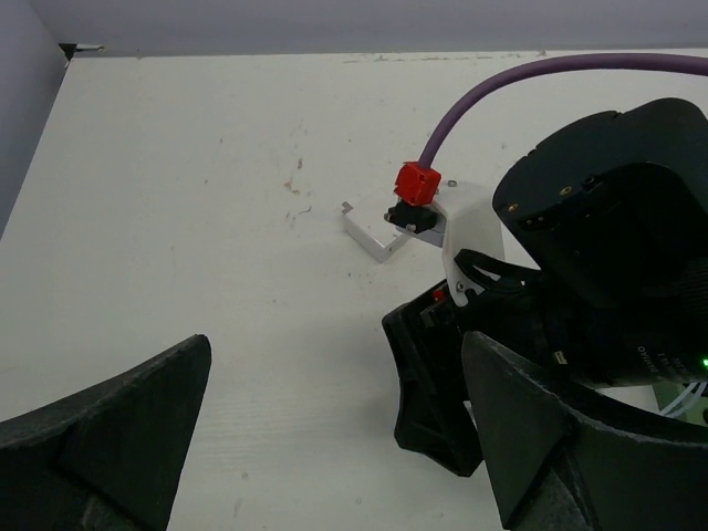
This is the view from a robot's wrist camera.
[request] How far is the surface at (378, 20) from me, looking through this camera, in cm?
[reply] Depth: 58.9 cm.
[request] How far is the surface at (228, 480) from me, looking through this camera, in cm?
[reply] Depth: 34.2 cm.
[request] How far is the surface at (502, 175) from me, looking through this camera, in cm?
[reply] Depth: 50.0 cm.
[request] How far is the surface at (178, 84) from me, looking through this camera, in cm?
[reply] Depth: 55.8 cm.
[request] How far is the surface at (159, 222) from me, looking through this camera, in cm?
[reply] Depth: 45.6 cm.
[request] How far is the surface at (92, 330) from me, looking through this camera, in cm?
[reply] Depth: 39.8 cm.
